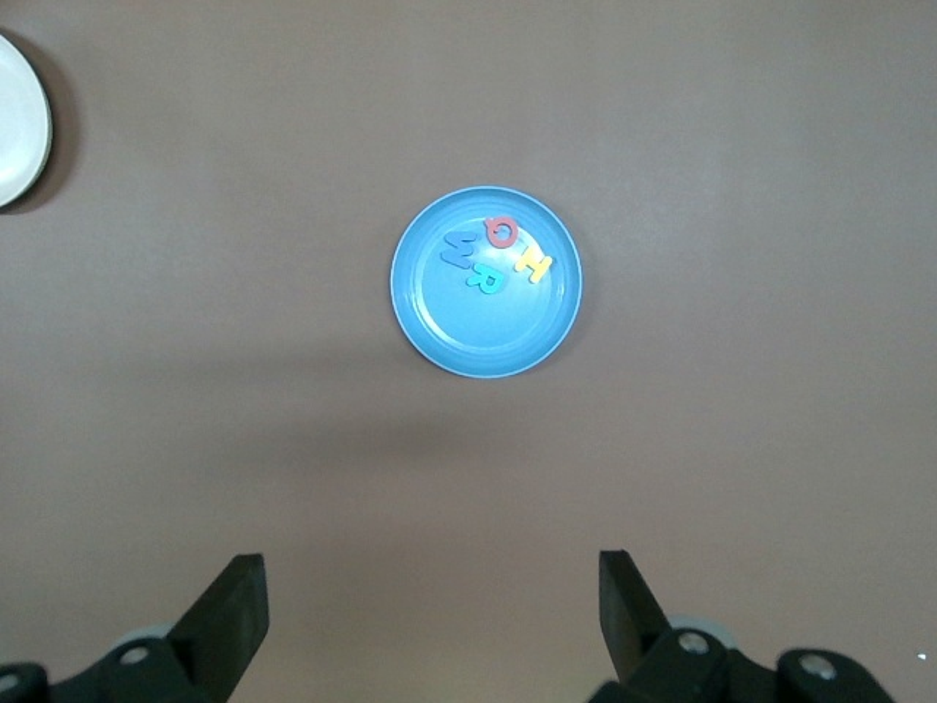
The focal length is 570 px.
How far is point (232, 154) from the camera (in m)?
0.611
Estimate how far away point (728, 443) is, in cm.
61.0
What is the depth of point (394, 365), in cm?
62.5
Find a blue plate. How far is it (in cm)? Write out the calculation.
Position in the image: (486, 271)
Edge pixels: (486, 186), (486, 377)
Span in pixels = 377 - 186 = 191 px
Physical span ≈ 19.7 cm
Depth = focal length × physical span / span in pixels = 570 × 19.7 / 191 = 58.8 cm
